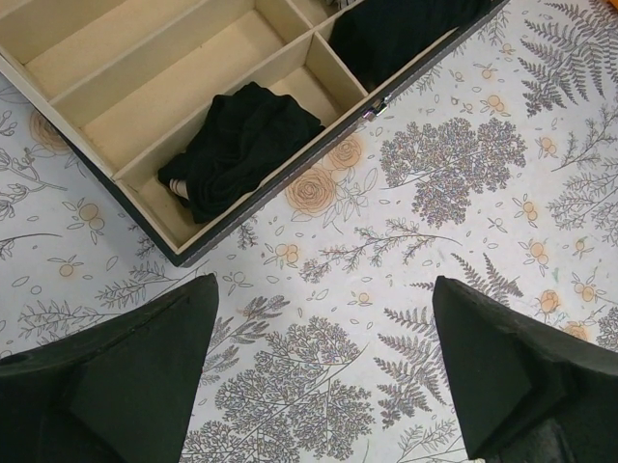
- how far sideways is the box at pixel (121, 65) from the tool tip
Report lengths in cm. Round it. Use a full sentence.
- In the left-right direction, the box at pixel (121, 65) is displaced from the claw by 13 cm left.
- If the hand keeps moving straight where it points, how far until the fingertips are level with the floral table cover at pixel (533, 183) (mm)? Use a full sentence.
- The gripper's remaining advance to be level with the floral table cover at pixel (533, 183) is 180 mm.
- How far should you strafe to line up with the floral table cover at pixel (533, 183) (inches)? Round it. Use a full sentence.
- To be in line with the floral table cover at pixel (533, 183), the fingertips should slide 7 in right.
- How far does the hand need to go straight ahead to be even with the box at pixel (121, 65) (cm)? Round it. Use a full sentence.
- The fingertips would draw even with the box at pixel (121, 65) after a forward move of 17 cm.
